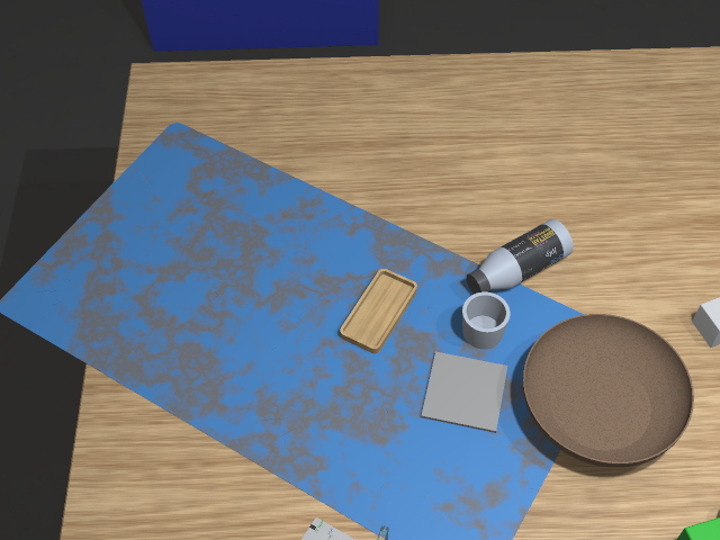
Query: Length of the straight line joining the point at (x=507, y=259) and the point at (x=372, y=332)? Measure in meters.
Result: 0.18 m
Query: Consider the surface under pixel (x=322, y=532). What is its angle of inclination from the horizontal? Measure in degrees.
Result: 0°
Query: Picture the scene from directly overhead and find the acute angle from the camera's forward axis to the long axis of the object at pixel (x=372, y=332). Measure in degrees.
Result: 31°
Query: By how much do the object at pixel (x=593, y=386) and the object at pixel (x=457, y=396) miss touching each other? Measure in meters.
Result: 0.03 m
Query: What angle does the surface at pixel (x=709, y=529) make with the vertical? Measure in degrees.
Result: 90°
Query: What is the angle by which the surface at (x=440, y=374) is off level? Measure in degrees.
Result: 0°
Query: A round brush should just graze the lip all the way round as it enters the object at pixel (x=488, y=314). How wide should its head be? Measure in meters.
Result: 0.04 m
